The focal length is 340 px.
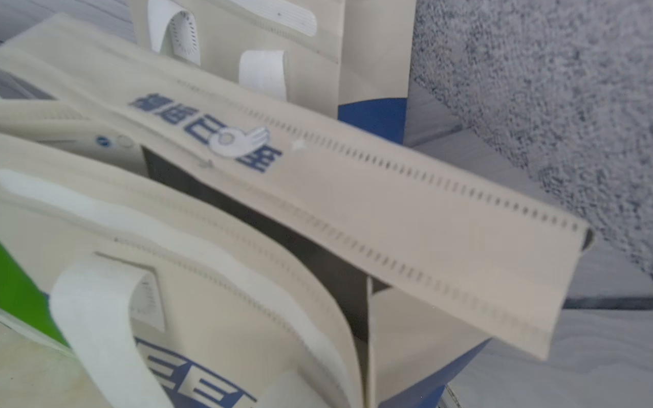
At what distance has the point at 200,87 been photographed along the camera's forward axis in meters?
0.126

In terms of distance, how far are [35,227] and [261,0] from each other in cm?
13.9

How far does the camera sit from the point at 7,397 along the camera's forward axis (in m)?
0.328

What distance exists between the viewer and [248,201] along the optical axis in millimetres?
93

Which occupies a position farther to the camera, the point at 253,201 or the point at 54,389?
the point at 54,389

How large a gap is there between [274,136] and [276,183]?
1.8 centimetres

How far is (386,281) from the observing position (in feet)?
0.262

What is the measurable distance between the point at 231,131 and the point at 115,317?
7.3 centimetres

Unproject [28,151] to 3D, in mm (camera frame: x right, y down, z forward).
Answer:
(-93, -15, 121)

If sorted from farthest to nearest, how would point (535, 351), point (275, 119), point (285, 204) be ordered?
point (275, 119) → point (285, 204) → point (535, 351)

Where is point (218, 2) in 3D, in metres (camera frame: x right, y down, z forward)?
(-0.058, -0.103, 0.208)

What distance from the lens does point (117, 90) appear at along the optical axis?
12.6 cm

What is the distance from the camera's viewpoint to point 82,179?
0.376 feet

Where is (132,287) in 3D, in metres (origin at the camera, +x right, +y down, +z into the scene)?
(-0.063, 0.026, 0.120)

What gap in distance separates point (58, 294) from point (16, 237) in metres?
0.041

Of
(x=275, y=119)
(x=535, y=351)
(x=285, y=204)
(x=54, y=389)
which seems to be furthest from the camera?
(x=54, y=389)

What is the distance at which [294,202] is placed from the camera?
0.090 metres

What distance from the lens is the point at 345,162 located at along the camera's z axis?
0.097m

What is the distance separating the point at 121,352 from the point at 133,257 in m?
0.036

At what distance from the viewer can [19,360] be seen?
0.350 m

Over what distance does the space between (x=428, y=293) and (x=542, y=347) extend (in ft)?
0.079

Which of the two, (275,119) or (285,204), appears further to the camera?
(275,119)
